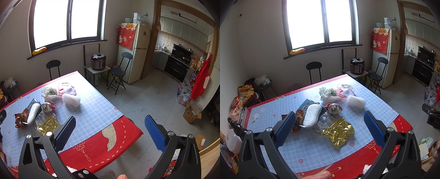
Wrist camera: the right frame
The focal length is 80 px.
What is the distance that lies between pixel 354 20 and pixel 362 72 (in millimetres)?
1199

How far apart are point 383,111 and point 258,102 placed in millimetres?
1293

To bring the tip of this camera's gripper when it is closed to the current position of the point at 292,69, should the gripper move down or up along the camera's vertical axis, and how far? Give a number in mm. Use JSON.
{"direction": "up", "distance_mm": 357}

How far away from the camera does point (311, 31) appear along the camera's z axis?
1.22 m

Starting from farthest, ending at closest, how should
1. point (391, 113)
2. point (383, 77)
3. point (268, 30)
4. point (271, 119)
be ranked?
point (383, 77) → point (268, 30) → point (271, 119) → point (391, 113)

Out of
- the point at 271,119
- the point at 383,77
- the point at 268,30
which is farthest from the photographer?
the point at 383,77

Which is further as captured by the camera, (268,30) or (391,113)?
(268,30)

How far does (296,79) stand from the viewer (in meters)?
1.40

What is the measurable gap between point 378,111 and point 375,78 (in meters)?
1.07

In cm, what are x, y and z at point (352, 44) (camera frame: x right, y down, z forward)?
(48.9, -97.8, 164.0)

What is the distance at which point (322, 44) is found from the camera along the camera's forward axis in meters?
1.41

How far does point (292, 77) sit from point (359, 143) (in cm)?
136.6

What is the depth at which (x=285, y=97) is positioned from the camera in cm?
65.7

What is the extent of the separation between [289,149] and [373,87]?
1.85 metres

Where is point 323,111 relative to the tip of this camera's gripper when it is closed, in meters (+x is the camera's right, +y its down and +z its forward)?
(-0.037, 0.096, 0.342)

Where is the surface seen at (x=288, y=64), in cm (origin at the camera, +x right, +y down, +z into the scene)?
(-67.3, -38.2, 121.6)

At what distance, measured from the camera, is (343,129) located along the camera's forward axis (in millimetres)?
371

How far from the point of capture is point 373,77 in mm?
1378

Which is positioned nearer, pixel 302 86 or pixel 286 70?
pixel 286 70

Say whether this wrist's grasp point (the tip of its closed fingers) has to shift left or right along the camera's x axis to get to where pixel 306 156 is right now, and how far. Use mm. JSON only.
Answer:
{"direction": "left", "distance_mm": 108}

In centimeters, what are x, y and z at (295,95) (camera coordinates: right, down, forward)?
(-29.5, 5.6, 67.4)

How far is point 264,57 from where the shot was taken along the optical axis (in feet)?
3.16

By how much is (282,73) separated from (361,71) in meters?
1.40

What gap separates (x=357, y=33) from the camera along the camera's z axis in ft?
4.89

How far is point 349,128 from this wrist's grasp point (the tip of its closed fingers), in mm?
301

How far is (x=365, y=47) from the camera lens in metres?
1.67
